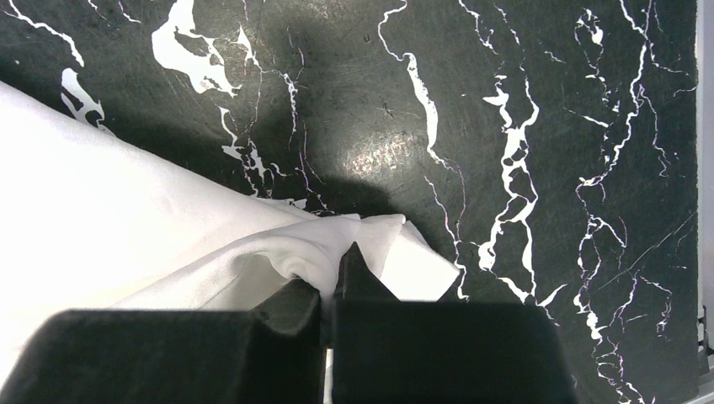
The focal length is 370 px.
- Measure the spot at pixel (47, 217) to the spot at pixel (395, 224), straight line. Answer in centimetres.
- roughly 16.7 centimeters
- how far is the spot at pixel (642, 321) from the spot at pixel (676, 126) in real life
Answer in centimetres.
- roughly 15.0 centimeters
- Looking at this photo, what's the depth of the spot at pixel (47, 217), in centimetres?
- roughly 16.8 centimeters
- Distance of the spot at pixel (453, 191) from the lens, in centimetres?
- roughly 20.4 centimeters
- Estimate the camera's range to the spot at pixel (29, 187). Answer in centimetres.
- roughly 16.1 centimeters
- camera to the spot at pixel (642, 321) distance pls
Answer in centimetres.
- roughly 27.3 centimeters
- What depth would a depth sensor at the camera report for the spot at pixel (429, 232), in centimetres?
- roughly 21.3 centimeters
